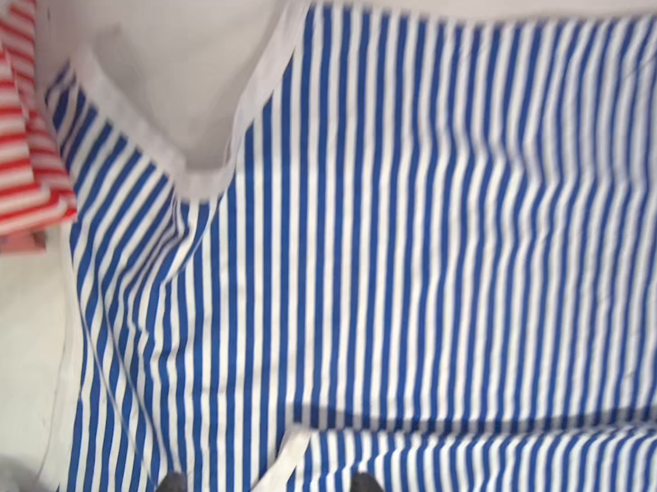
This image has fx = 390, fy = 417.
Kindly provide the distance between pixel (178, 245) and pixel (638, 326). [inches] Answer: 10.3 in
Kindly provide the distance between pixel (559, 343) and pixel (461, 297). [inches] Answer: 2.5 in
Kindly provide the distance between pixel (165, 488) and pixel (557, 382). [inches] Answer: 9.2 in
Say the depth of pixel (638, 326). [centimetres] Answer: 24.6 cm
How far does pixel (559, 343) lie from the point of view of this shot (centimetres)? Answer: 24.0 cm
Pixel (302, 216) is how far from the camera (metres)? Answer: 0.214 m
